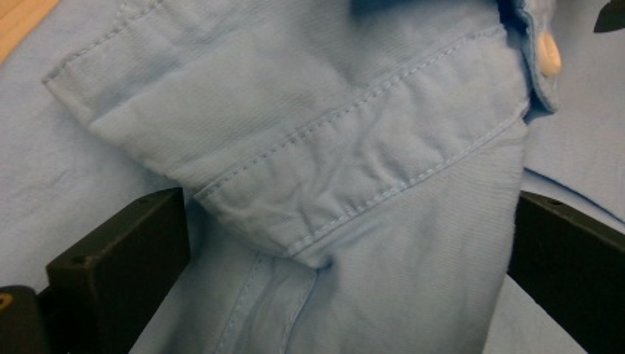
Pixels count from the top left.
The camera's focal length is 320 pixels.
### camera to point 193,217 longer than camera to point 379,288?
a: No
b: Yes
b: Yes

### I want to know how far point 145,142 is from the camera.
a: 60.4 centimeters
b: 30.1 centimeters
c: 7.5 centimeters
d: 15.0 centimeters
c: 7.5 centimeters

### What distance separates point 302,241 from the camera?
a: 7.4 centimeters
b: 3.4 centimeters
a: 7.4 centimeters

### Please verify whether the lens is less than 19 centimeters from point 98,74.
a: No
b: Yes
b: Yes

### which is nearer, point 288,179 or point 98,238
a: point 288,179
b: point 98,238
b: point 98,238

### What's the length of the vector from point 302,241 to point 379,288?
2.0 centimeters

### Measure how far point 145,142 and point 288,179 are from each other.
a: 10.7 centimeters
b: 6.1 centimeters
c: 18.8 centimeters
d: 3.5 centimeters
d: 3.5 centimeters

